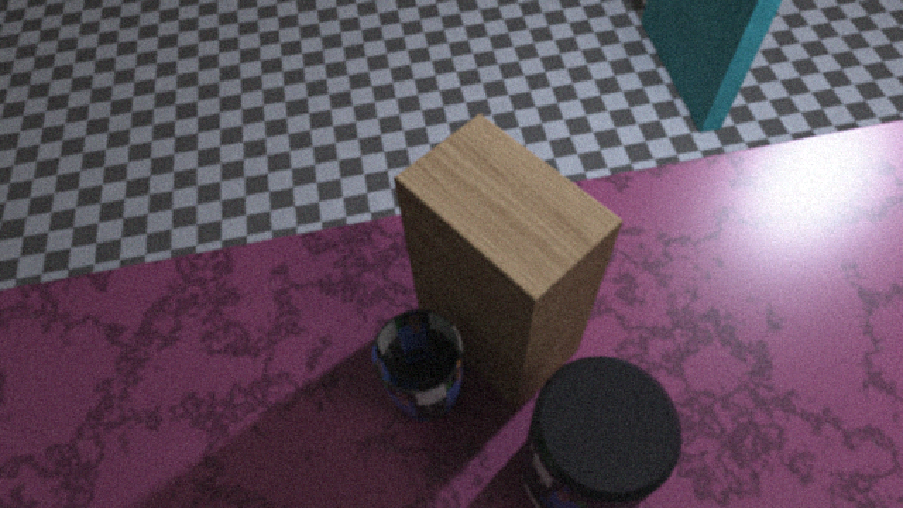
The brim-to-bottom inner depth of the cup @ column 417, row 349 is 6.9 centimetres.
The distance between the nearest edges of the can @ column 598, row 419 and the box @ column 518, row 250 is 1.8 centimetres.
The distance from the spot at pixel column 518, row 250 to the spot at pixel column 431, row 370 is 17.0 centimetres.
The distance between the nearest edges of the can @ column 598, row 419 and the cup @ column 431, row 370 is 5.0 centimetres.
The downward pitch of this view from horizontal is 59 degrees.
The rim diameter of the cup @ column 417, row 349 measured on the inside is 5.0 centimetres.
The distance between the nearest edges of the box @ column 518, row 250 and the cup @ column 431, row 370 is 0.8 centimetres.
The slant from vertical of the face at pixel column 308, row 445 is 90 degrees.
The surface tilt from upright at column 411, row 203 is 1 degree.
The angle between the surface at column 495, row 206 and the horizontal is 0 degrees.
